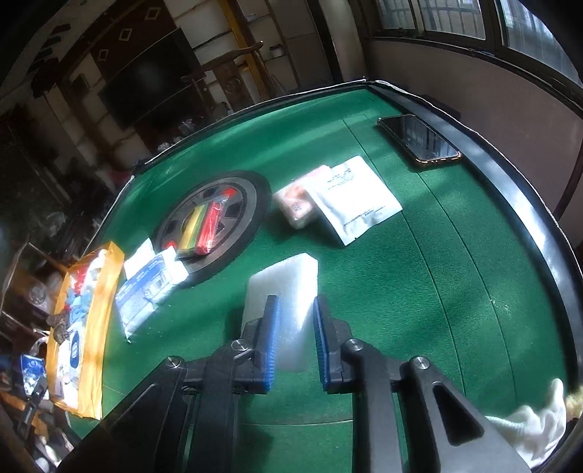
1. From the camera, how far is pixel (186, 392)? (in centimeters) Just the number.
6.1
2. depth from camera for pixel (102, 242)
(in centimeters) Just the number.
43.8
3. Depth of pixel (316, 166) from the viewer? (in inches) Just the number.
12.3
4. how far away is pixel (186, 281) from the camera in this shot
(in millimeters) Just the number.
254
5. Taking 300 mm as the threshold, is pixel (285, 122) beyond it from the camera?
yes
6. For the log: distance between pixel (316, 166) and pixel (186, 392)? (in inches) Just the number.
12.3
